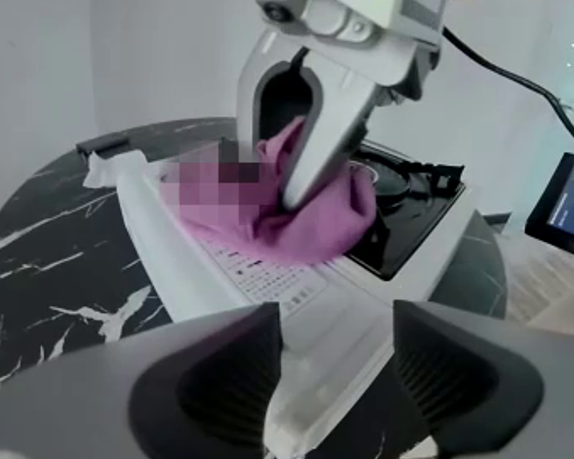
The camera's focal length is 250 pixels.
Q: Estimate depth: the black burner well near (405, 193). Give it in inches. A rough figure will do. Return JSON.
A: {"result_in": 9}
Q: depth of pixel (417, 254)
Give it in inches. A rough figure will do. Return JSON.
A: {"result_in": 6}
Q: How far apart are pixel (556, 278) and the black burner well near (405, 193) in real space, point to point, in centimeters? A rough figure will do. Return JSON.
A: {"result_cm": 202}
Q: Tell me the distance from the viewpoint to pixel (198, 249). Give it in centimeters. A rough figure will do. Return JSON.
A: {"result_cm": 16}
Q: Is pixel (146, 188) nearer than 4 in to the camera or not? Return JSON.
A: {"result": false}
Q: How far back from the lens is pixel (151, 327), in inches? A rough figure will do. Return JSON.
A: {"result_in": 8}
